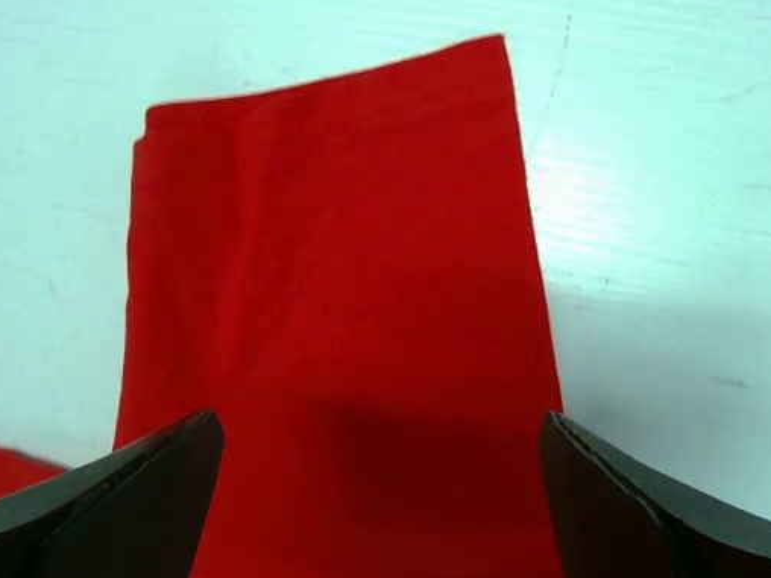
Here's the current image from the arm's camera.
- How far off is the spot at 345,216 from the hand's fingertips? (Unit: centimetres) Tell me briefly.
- I'd put it at 8cm.
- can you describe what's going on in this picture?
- a piece of red fabric lies on a pale, slightly greenish-white surface with a bright patch of glare on it. two dark gripper fingers reach in from the bottom corners, and a bit more red shows at the left edge.
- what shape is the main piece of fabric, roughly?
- roughly rectangular
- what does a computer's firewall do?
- blocks unwanted network traffic
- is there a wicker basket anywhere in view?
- no, there's no basket in view.
